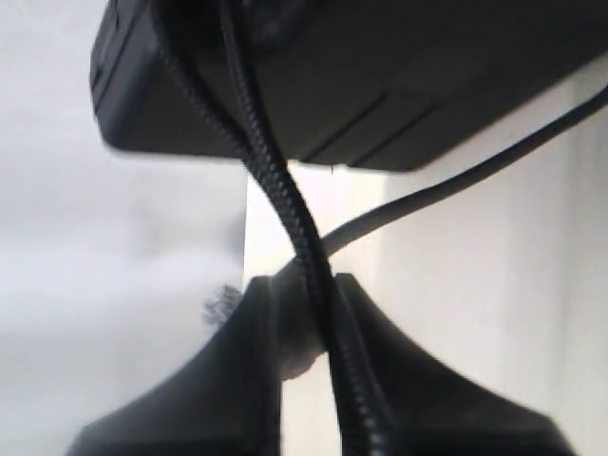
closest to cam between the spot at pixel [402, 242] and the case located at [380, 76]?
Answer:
the case located at [380, 76]
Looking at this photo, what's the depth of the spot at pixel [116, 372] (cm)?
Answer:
43.4 cm
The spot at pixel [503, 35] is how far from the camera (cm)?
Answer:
19.8 cm
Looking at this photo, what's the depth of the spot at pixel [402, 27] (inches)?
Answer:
6.8 in
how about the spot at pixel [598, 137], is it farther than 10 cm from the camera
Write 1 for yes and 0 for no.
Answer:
1
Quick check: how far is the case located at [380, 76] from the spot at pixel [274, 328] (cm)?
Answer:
13.8 cm
